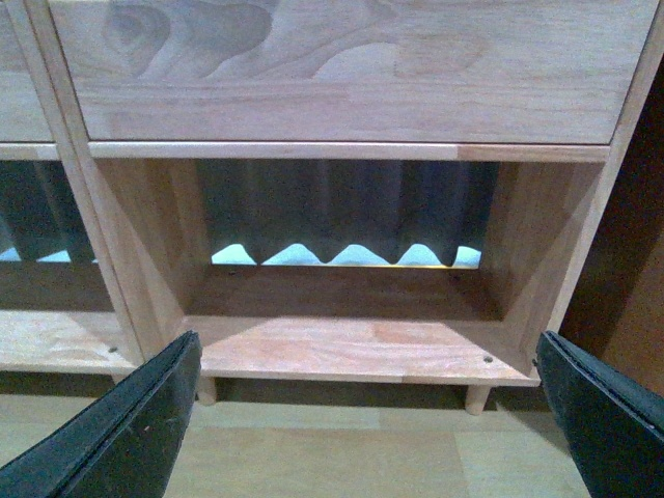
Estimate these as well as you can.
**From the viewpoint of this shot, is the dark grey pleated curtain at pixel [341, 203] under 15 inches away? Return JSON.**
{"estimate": false}

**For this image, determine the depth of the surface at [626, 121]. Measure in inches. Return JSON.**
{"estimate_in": 15.0}

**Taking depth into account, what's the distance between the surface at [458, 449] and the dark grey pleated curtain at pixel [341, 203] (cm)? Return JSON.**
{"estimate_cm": 48.2}

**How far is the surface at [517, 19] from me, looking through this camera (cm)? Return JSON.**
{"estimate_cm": 34.8}

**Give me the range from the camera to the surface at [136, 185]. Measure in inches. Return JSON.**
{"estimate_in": 19.8}

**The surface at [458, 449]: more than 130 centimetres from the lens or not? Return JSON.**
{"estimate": false}

